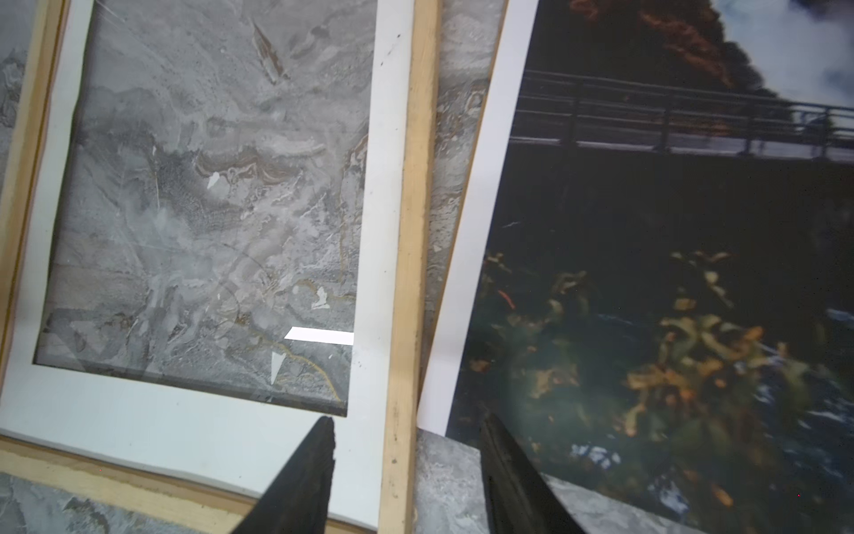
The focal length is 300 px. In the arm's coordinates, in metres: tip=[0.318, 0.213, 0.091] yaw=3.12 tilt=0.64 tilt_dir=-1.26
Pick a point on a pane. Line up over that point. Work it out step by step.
Pane: at (206, 243)
Going straight down, the gripper lands at: (433, 377)
Gap right in the picture ~ -0.161 m
Gap up in the picture ~ 0.078 m
Picture right, in the arm's axes = (cos(yaw), sin(yaw)) = (cos(3.12), sin(3.12)) = (-1.000, 0.022)
Picture up, in the arm's axes = (-sin(yaw), cos(yaw)) = (-0.022, -1.000)
Move = gap right * picture right + gap up * picture up = -0.161 * (-1.000, 0.022) + 0.078 * (-0.022, -1.000) = (0.159, -0.082) m
Target = tip + move = (0.318, 0.213) + (0.159, -0.082) = (0.477, 0.131) m
Length of the move = sqrt(0.159**2 + (-0.082)**2) = 0.179 m
Lined up already (within 0.02 m)? 0.179 >= 0.02, so no
